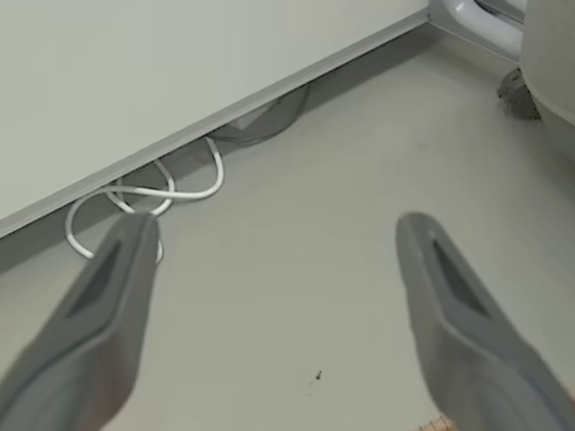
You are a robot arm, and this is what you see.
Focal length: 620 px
1. distance camera the point at <382, 131>
[inches] Leave out the unit.
29.2
2. What's the length of the vector from the point at <321, 285> to the point at <278, 298>? [inches] Leave out the unit.
1.7
3. Depth to the point at <204, 42>, please. [inches] Leave out the unit.
24.8
4. Next, the distance between the point at <551, 67> and the point at <382, 131>. [inches] Leave out the unit.
9.8
5. camera to the point at <321, 285> distance pls
[inches] Leave out the unit.
23.9
6. How much distance separates the camera from the point at <551, 67>? [inches] Leave out the unit.
20.5
